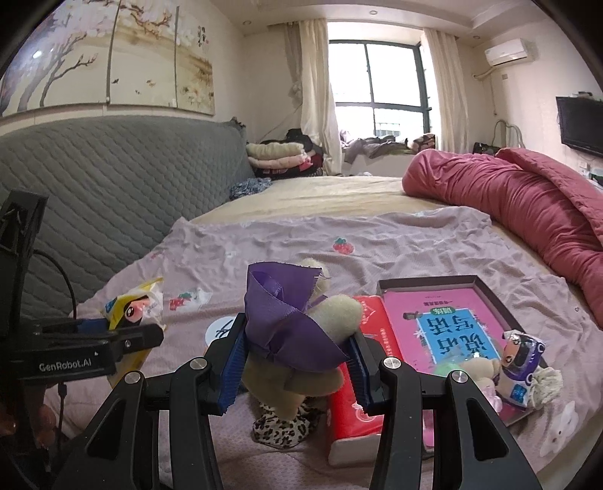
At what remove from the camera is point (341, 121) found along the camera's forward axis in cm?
310.6

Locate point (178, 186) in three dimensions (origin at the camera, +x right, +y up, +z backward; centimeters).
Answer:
(-56.2, 34.0, -96.1)

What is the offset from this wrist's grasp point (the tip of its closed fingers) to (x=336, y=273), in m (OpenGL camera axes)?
(0.082, 0.003, -0.367)

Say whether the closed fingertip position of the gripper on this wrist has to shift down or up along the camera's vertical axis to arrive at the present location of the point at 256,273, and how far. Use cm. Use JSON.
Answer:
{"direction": "up", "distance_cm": 2.9}

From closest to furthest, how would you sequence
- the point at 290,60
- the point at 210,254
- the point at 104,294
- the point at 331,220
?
the point at 104,294
the point at 210,254
the point at 331,220
the point at 290,60

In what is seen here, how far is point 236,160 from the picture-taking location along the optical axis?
5.277 ft

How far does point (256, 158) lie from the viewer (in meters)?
1.907

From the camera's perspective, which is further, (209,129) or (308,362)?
(209,129)

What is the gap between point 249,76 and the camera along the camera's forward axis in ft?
7.533

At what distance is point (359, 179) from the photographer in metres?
1.635

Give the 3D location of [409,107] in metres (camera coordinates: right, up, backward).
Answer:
(1.812, 2.427, -2.858)

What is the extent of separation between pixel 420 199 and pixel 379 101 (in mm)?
2928

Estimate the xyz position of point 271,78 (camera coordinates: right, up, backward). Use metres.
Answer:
(-0.343, 2.315, -2.335)

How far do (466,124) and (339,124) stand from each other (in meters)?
1.935

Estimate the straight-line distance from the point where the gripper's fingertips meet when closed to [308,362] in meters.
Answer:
0.039

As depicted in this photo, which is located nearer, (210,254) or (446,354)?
(446,354)

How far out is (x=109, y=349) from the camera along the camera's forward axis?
91mm

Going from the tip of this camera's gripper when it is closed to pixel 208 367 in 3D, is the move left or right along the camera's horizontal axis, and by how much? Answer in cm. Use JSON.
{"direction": "left", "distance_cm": 3.4}

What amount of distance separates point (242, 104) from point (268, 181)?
1.433 metres

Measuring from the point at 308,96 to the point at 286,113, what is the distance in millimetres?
367

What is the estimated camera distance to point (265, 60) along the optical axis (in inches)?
87.03

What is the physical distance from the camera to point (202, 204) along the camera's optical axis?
1151 mm

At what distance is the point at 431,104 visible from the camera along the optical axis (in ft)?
8.544

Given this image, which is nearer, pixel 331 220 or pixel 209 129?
pixel 331 220

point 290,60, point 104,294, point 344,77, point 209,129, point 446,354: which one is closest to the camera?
point 446,354

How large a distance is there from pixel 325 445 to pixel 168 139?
122.9cm

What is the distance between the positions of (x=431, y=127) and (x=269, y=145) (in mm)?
2897
